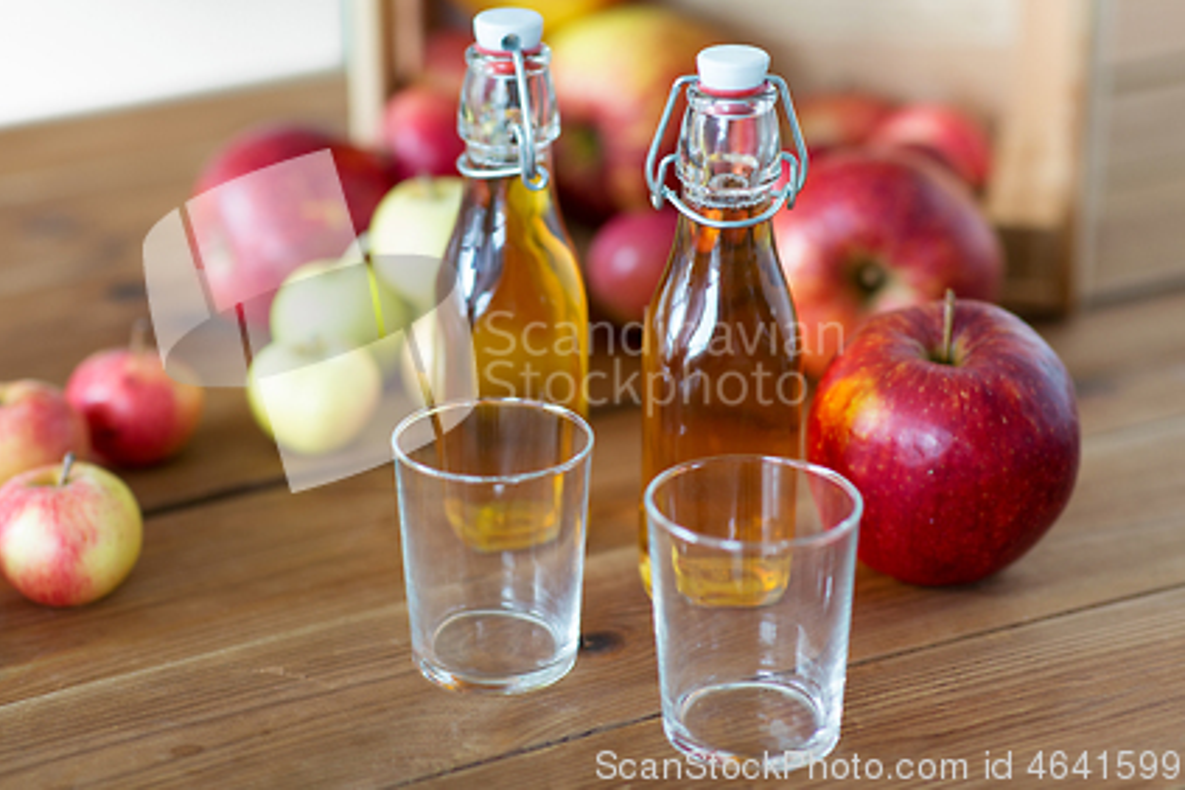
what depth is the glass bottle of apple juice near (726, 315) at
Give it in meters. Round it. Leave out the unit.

0.70

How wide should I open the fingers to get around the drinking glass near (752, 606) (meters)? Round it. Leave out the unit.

0.06

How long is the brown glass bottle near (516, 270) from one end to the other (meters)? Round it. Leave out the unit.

0.19

